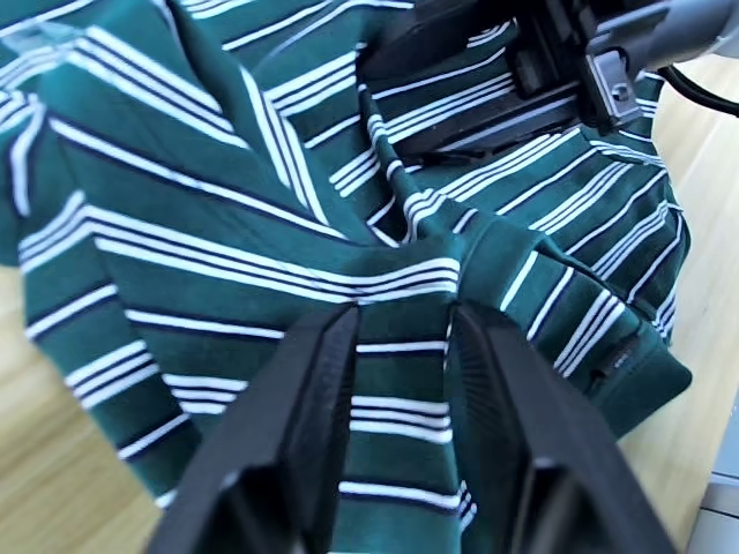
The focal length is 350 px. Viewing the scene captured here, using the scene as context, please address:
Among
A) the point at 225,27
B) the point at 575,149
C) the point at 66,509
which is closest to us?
the point at 66,509

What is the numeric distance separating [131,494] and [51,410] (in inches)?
1.30

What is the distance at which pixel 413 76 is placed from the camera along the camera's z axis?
158 millimetres

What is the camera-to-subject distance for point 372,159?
0.14m

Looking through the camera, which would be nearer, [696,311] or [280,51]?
[280,51]

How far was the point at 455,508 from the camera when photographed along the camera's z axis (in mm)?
106

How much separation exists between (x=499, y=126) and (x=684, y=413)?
17.3 centimetres

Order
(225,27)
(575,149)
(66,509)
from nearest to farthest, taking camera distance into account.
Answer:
(66,509)
(225,27)
(575,149)

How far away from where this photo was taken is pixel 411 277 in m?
0.11

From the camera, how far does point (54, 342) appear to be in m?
0.10

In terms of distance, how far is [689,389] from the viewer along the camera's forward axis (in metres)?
0.18

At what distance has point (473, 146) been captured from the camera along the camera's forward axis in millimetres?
144

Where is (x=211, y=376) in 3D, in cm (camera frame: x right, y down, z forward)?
(-5.2, 2.6, 10.9)

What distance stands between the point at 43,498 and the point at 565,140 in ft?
0.85

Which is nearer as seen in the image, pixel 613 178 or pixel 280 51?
pixel 280 51

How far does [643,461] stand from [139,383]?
0.688 ft

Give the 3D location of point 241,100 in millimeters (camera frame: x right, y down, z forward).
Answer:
(-47, -66, 120)

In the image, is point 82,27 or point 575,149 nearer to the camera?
point 82,27

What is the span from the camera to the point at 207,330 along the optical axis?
10.8 centimetres

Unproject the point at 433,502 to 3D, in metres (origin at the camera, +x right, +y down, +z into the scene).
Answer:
(0.016, 0.063, 0.106)

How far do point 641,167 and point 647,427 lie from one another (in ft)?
0.48

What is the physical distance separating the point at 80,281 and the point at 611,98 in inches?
7.32

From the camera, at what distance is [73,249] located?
10.4 cm
